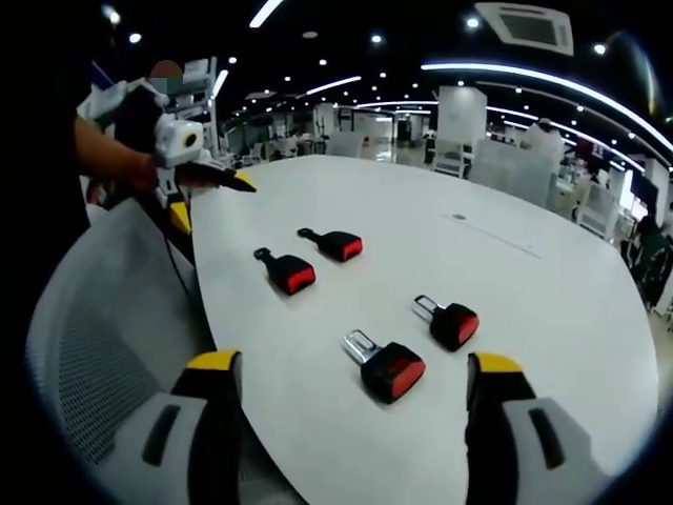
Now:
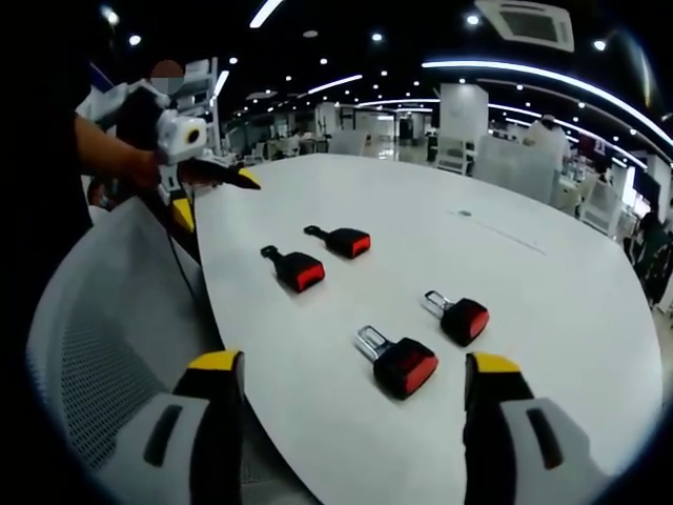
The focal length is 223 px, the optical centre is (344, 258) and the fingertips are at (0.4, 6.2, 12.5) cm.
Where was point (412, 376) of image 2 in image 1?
[399, 380]
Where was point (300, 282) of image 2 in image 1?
[291, 285]
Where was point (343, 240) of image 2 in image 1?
[335, 243]
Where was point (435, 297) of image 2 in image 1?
[425, 301]
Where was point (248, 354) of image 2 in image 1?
[246, 354]
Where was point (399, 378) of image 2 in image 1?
[386, 383]
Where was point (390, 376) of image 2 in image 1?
[377, 380]
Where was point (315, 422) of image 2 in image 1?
[304, 424]
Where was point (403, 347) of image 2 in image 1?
[390, 352]
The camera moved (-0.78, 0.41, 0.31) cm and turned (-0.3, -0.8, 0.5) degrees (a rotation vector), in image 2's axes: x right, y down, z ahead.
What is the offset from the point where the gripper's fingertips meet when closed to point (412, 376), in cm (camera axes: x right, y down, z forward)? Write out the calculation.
Match in image 1: (399, 380)
Lens distortion: too large to triangulate
Depth by eye ≈ 16.6 cm
Right of the camera ≈ 5.9 cm
Down from the camera ≈ 10.1 cm
Offset = (right, down, depth) - fingertips = (5.9, 10.1, 16.6) - (0.4, 6.2, 12.5) = (5.5, 3.9, 4.1) cm
Would the fingertips close on that exact spot? no
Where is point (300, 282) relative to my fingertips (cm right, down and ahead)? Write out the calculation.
Match in image 1: (291, 285)
Lens distortion: small
Without the rotation = (291, 285) rotated by (0.3, 0.8, -0.5) degrees = (295, 284)
Disparity in x = 295 - 300 = -5 px, too small to triangulate
Depth by eye ≈ 29.2 cm
Right of the camera = (x - centre x) × depth / focal length = (300 - 344) × 29.2 / 223 = -5.8 cm
Down from the camera = (y - centre y) × depth / focal length = (282 - 258) × 29.2 / 223 = 3.1 cm
Offset = (right, down, depth) - fingertips = (-5.8, 3.1, 29.2) - (0.4, 6.2, 12.5) = (-6.2, -3.1, 16.7) cm
Would the fingertips close on that exact spot? no
